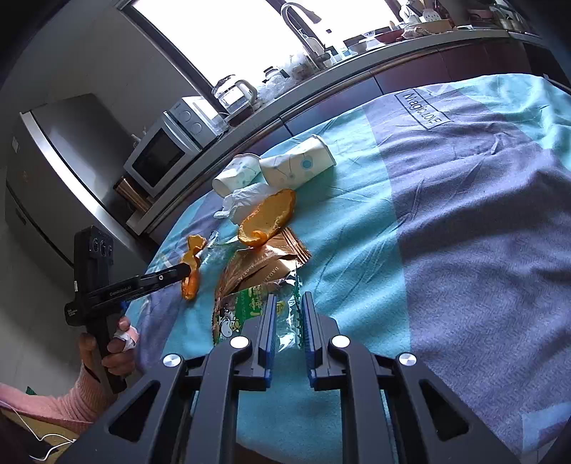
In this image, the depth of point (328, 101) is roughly fifty-six centimetres.
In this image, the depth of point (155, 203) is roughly seventy-four centimetres.
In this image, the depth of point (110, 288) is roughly seventeen centimetres.
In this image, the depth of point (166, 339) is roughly twenty-two centimetres.
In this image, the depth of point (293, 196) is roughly twenty-three centimetres.
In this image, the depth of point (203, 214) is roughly forty-five centimetres.
